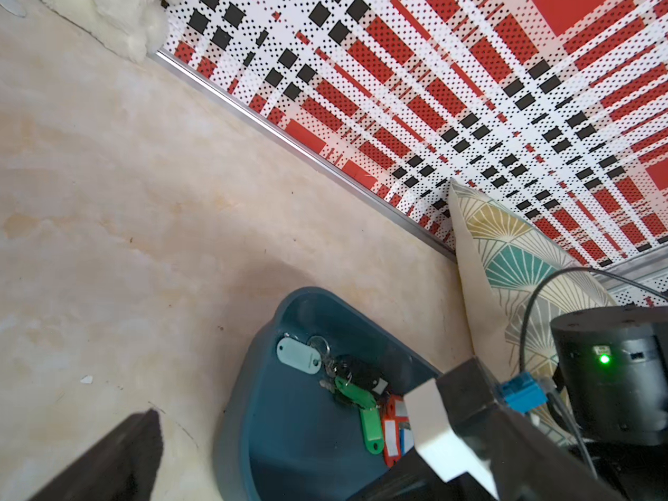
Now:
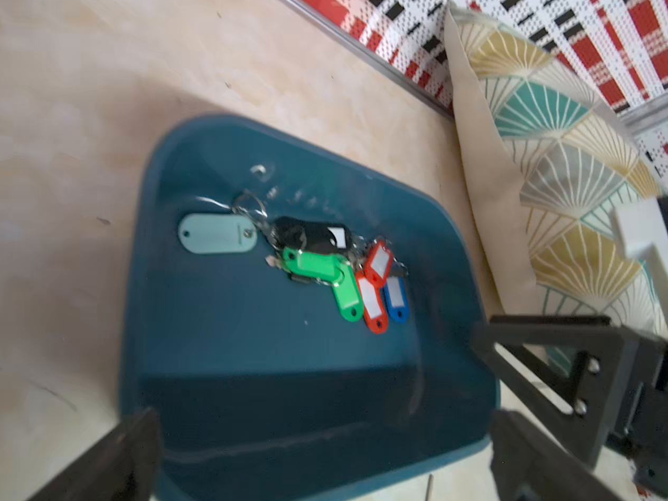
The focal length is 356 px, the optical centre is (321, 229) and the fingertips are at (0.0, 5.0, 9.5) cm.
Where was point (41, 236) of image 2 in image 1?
[189, 334]
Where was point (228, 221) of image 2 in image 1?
[306, 349]
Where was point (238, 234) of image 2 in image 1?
[310, 361]
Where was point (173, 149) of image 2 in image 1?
[288, 305]
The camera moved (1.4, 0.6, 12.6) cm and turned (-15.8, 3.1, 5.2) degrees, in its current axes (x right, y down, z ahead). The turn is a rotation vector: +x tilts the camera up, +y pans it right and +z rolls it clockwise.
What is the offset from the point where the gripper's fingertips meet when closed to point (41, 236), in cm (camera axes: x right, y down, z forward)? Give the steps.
Same point in image 1: (189, 334)
Lens distortion: small
Without the rotation = (189, 334) rotated by (15.8, -3.1, -5.2) degrees = (179, 246)
Shift in x = 179 - 41 = 138 px
Pixels from centre = 179 - 321 = -142 px
Depth = (focal length × move right - pixels from centre × move ahead) / shift = (356 × 1.4 - (-142) × 12.6) / 138 = (498.4 - (-1789.2)) / 138 = 2287.6 / 138 = 16.6 cm
Right of the camera = (x - centre x) × depth / focal length = (41 - 321) × 16.6 / 356 = -13.1 cm
Down from the camera = (y - centre y) × depth / focal length = (236 - 229) × 16.6 / 356 = 0.3 cm
Offset = (right, down, depth) - fingertips = (-13.1, 0.3, 16.6) - (0.0, 5.0, 9.5) = (-13.1, -4.7, 7.1) cm
Between the fingers? no
